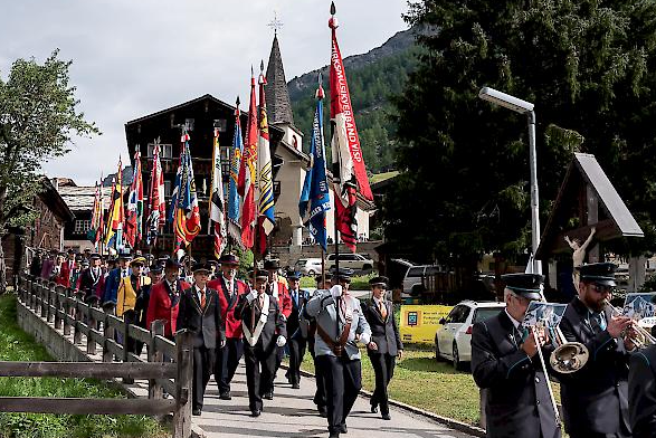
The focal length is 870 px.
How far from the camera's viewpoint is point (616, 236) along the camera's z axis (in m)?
8.22

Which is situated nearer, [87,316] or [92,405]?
[92,405]

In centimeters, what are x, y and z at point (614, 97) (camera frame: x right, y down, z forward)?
(991, -420, 3010)

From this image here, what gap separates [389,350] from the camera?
12.4 m

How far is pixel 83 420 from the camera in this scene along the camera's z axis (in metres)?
9.60

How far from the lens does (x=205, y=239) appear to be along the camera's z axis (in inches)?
2508

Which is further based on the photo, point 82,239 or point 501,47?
point 82,239

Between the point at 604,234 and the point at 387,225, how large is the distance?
78.1ft

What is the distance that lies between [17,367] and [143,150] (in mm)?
55362

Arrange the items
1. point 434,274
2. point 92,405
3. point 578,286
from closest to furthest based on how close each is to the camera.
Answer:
point 578,286, point 92,405, point 434,274

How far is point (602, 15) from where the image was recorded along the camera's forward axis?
30.3m

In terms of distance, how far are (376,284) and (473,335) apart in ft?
21.5

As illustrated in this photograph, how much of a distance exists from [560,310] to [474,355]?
35.1 inches

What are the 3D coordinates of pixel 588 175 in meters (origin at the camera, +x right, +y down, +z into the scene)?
(2.60, -0.43, 8.69)

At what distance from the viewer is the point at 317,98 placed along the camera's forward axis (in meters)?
14.0

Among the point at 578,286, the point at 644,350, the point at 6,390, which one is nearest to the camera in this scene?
the point at 644,350

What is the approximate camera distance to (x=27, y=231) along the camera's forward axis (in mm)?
46979

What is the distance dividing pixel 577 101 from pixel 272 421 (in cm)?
2202

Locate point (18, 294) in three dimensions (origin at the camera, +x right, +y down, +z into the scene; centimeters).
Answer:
(-1152, 281, 3210)

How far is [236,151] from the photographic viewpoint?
63.0 feet

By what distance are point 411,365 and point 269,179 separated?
261 inches

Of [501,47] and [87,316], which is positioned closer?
[87,316]

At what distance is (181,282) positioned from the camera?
14.7 meters
